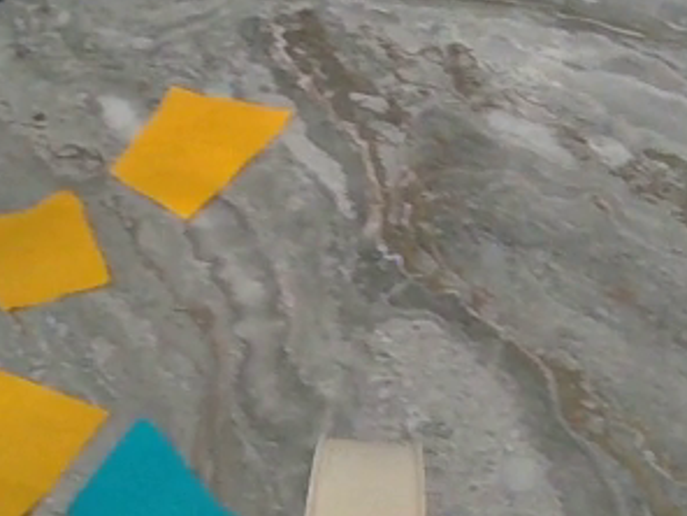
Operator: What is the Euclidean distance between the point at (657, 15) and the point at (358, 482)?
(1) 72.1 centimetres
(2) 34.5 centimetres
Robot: 2
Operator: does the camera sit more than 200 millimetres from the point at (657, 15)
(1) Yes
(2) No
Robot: 1
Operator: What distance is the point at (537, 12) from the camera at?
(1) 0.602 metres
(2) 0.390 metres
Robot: 2
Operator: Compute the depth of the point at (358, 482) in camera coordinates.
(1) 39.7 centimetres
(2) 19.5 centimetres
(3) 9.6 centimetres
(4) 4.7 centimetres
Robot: 3
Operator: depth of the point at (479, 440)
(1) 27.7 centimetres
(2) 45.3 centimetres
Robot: 1
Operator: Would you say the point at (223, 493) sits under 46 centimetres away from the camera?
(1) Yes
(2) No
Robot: 1
